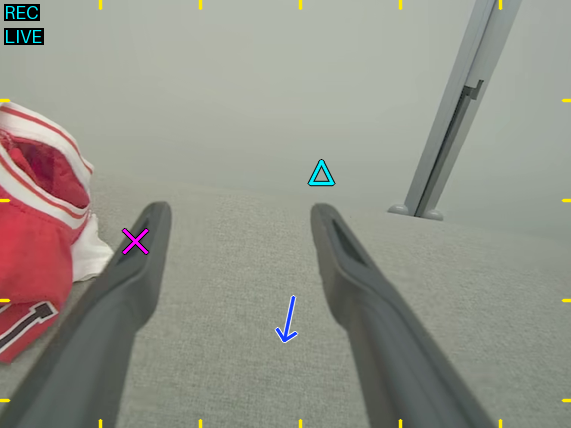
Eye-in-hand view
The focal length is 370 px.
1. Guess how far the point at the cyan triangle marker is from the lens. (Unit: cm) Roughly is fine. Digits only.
75
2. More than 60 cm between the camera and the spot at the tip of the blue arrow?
No.
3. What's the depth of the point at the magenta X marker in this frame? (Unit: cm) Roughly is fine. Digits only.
9
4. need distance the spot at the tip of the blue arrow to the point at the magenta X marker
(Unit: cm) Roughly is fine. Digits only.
19
